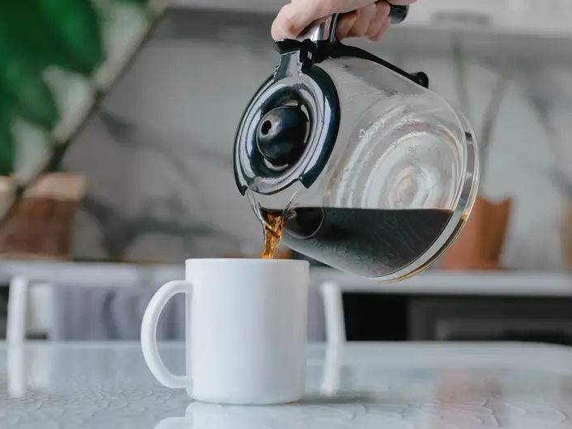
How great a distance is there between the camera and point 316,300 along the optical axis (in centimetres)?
139

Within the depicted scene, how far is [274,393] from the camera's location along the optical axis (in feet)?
1.91

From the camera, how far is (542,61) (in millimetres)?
2558

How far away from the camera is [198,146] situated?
237cm

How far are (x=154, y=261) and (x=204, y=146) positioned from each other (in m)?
0.35

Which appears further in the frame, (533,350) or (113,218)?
(113,218)

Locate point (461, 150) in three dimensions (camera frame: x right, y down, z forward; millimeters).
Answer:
(129, -47, 642)

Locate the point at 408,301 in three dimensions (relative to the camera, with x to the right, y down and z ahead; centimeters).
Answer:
(28, 20, 195)

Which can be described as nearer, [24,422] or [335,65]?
[24,422]

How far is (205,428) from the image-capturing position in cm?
49

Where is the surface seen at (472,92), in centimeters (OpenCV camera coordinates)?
(54, -35, 251)

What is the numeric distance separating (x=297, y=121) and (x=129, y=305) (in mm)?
803

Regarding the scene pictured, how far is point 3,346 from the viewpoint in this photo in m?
1.06

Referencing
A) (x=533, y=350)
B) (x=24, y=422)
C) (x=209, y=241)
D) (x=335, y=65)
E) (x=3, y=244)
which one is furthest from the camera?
(x=209, y=241)

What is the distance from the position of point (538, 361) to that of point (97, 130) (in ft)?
5.34

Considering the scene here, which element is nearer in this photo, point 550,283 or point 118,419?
point 118,419

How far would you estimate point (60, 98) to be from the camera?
192cm

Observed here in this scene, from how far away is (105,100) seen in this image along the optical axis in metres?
2.30

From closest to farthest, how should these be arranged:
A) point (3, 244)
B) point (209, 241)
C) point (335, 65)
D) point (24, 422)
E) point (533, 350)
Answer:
1. point (24, 422)
2. point (335, 65)
3. point (533, 350)
4. point (3, 244)
5. point (209, 241)

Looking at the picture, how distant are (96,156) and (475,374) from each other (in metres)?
1.68

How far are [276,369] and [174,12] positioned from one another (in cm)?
187

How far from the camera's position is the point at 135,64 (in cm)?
234

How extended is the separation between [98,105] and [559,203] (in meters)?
1.36
